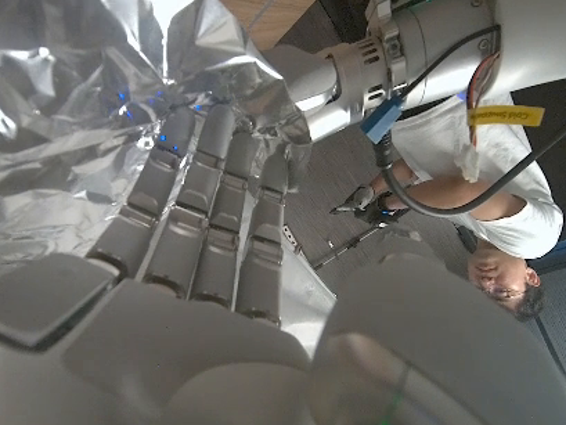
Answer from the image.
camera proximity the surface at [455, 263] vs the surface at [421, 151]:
the surface at [421, 151]
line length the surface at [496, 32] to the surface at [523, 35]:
13 millimeters
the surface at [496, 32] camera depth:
203 millimeters
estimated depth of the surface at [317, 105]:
200 millimeters
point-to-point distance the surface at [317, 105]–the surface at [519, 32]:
110 millimeters
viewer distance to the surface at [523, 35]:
198 millimeters
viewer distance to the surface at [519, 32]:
198 millimeters
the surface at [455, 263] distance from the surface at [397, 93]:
2050 millimeters
